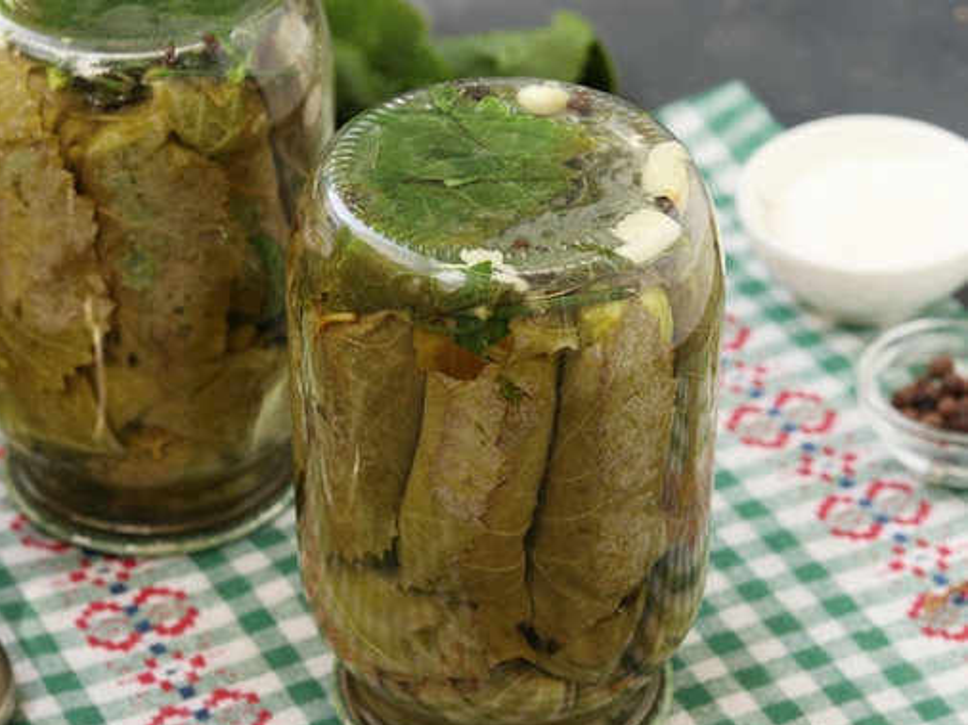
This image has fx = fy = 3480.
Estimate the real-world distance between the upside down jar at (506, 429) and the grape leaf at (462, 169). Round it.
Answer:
~7 cm
